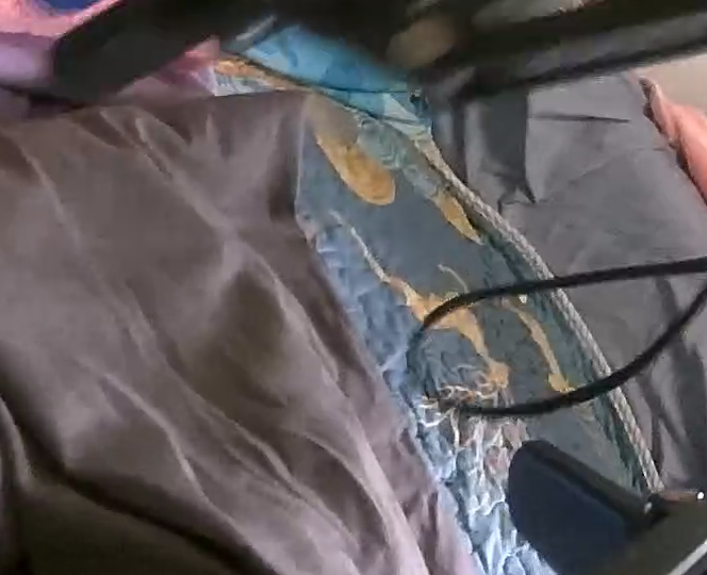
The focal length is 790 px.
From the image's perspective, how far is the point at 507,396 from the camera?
49.5 centimetres

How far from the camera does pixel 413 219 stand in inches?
22.23

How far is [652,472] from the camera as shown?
625mm

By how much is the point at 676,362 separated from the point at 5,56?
22.84 inches

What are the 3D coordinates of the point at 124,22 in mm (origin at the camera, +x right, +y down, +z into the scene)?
(-40, -47, 130)

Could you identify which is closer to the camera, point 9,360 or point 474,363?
point 9,360

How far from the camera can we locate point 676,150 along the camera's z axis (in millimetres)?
711

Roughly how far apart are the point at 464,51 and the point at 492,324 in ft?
1.483

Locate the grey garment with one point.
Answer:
(160, 302)

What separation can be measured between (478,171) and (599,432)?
26.9 cm

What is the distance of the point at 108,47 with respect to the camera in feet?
0.433

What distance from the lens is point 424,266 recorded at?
1.718 feet

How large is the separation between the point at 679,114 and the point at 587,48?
690 mm

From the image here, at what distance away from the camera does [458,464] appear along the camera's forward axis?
1.307 feet

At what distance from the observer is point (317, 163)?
1.612 ft

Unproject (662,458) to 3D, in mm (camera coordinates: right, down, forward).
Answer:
(269, 147, 635)

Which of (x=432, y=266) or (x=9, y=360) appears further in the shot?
(x=432, y=266)
